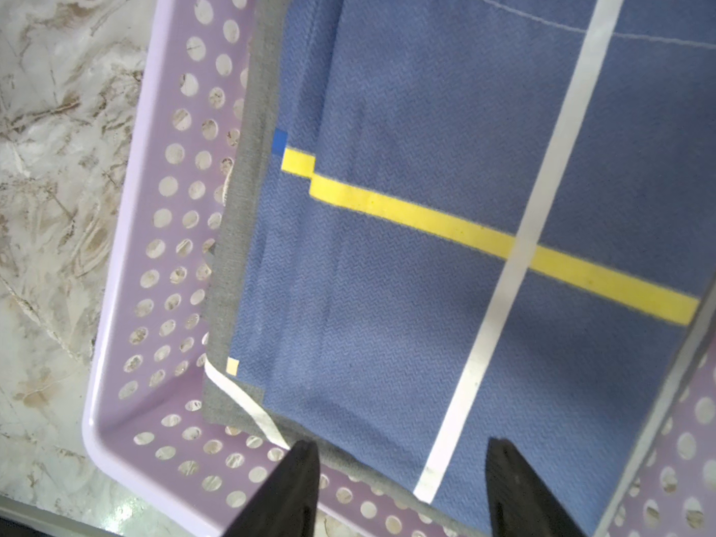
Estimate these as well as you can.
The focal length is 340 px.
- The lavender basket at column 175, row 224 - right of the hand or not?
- Nope.
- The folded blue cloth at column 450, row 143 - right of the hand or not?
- Yep.
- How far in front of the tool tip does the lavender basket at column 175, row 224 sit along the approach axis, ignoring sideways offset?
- The lavender basket at column 175, row 224 is 9.6 centimeters ahead.
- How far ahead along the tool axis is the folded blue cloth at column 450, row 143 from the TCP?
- The folded blue cloth at column 450, row 143 is 7.2 centimeters ahead.
